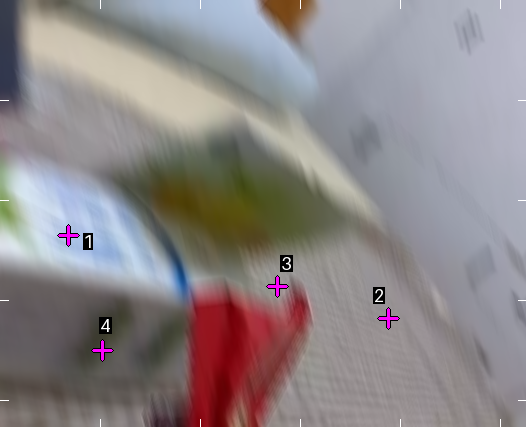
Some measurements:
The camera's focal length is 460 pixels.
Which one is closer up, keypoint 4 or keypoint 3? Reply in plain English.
Closer: keypoint 4
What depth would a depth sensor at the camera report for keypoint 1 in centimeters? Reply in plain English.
The depth is 15.4 cm.
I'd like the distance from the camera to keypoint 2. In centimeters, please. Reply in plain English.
63.9 cm from the camera.
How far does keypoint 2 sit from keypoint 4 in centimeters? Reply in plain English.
54.0 cm or so.
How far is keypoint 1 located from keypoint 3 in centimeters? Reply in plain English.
Roughly 31.7 cm.
